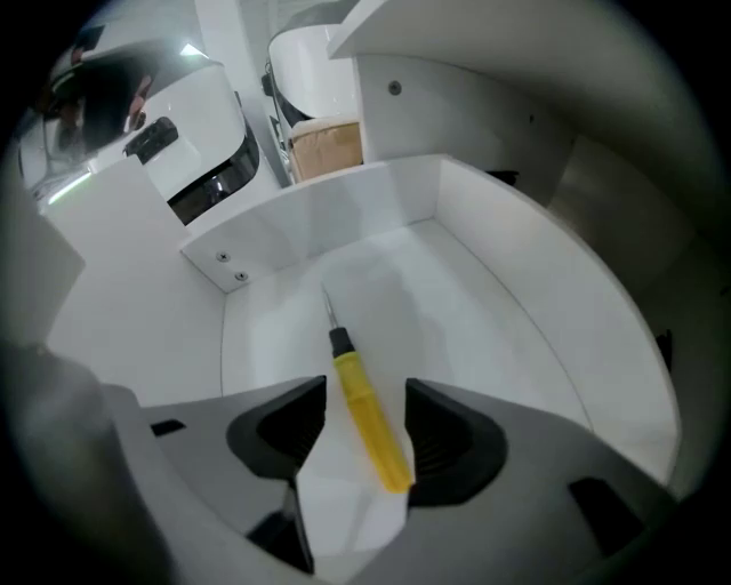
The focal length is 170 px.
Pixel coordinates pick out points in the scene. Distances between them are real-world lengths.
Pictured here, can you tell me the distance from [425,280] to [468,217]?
0.080m

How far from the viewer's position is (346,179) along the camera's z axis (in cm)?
14.3

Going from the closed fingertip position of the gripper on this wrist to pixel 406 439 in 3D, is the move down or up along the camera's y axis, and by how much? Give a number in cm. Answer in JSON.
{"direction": "down", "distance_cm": 4.5}

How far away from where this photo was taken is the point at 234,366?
131mm

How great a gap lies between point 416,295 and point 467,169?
0.424ft

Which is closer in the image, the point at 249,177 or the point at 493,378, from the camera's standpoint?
the point at 493,378

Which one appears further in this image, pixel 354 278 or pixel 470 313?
pixel 354 278

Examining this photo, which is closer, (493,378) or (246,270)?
(493,378)

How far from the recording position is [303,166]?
0.221m

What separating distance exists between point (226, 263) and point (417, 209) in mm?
228

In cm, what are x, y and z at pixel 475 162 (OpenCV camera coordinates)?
(14.9, -18.1, 17.9)

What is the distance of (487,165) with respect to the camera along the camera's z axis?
18.4cm

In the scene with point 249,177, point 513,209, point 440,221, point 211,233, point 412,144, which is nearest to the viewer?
point 513,209

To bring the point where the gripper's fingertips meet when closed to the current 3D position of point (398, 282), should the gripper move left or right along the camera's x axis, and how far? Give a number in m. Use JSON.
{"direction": "right", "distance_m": 0.036}

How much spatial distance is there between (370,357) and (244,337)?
0.126 m

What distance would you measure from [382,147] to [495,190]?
11.8 cm

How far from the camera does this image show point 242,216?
0.130m

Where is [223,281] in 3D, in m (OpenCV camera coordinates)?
(-0.170, -0.014, 0.167)

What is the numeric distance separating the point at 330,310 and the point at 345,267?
0.163ft

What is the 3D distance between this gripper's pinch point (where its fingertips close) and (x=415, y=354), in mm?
47

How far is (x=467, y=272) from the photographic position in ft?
0.514

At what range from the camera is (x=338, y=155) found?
0.727ft

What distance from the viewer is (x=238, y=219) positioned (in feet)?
0.426

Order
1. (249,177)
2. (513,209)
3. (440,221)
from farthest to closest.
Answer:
(249,177)
(440,221)
(513,209)

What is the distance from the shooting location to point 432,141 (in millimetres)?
151

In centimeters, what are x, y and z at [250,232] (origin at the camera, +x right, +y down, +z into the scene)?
(-11.4, -6.0, 14.4)

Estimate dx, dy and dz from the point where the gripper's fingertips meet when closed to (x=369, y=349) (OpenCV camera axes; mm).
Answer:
(9, -9, 25)
